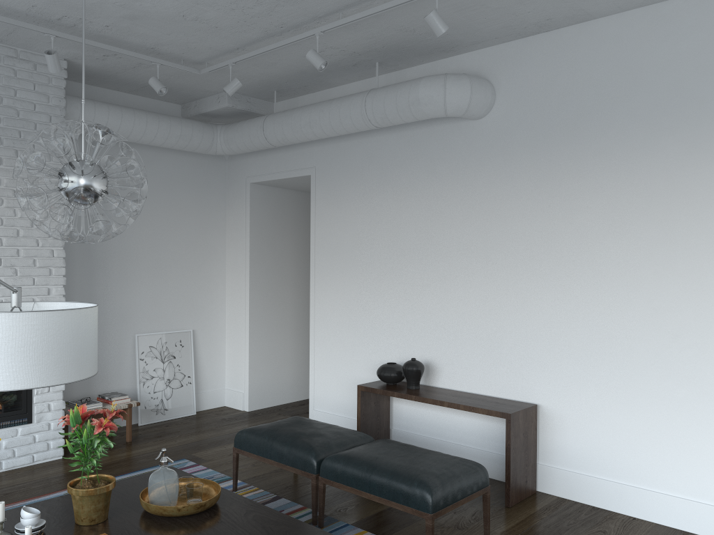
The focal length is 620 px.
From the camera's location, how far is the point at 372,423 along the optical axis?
5.05 m

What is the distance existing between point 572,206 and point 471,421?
1786mm

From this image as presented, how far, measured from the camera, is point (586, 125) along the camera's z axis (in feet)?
13.6

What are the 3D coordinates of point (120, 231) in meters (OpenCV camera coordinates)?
(-1.11, -0.17, 2.89)

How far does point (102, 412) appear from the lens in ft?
9.31

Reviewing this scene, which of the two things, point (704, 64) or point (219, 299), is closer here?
point (704, 64)

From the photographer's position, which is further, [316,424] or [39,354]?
[316,424]

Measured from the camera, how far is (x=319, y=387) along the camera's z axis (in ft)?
19.2

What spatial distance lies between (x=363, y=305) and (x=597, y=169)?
2290mm

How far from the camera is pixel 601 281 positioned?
4064 millimetres

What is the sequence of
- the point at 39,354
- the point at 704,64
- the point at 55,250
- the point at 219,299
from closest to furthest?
1. the point at 39,354
2. the point at 704,64
3. the point at 55,250
4. the point at 219,299

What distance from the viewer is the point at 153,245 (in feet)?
20.4

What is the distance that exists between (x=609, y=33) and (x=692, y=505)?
118 inches

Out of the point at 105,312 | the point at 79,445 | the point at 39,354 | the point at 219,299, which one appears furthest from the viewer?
the point at 219,299

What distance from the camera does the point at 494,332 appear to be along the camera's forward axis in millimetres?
4601

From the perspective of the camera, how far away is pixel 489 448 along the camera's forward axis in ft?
15.2

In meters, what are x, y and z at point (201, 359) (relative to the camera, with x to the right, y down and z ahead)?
(-1.66, 0.98, 6.63)

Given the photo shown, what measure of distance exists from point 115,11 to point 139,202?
6.15ft

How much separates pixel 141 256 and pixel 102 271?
1.39 feet

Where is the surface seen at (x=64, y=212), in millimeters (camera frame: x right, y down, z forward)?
(-1234, -234, 2608)

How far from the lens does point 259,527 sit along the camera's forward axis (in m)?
2.78

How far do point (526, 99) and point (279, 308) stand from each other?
3640mm

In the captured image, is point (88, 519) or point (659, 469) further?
point (659, 469)
